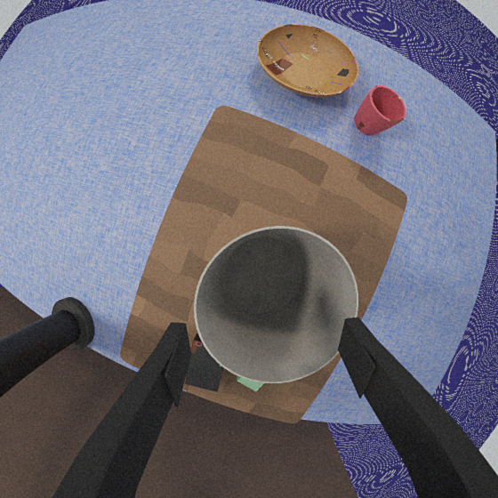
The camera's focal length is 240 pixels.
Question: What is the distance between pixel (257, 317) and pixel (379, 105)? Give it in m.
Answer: 0.36

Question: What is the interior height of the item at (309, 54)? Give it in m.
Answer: 0.04

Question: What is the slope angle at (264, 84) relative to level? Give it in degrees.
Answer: 0

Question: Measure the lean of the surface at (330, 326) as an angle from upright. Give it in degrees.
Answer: 1

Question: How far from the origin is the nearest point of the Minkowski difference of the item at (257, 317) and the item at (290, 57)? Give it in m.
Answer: 0.19

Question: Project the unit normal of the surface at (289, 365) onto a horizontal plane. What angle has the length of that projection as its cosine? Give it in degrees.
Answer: 0

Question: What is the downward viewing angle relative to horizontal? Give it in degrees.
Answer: 87

